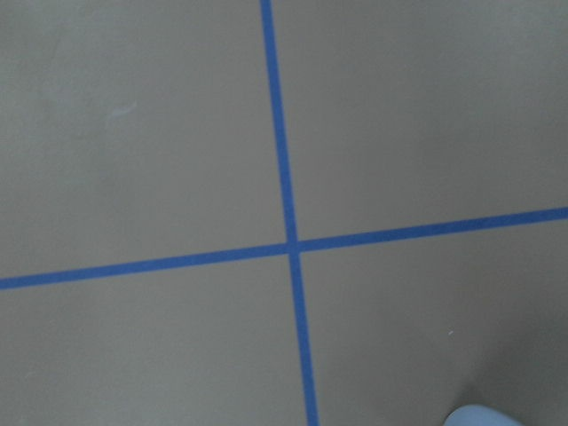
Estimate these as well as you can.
At what distance from the camera does pixel (x=106, y=173) appear? No need to be exact. Answer: 38 cm
What's the camera's distance to pixel (x=291, y=215)? No need to be exact. Answer: 37 cm
Depth to pixel (x=443, y=201), please. No need to be exact. Answer: 36 cm
From this vantage point, how far off is pixel (x=94, y=315)? No need to be exact. Answer: 37 cm
How far does pixel (x=533, y=358) lie from the point of view of this shot? No need to be exact. Answer: 35 cm
How far is pixel (x=143, y=115) from where the picture was taken? No need to be exact. Answer: 38 cm
How far does the camera sit from pixel (x=90, y=395)? No need to be exact. Answer: 37 cm
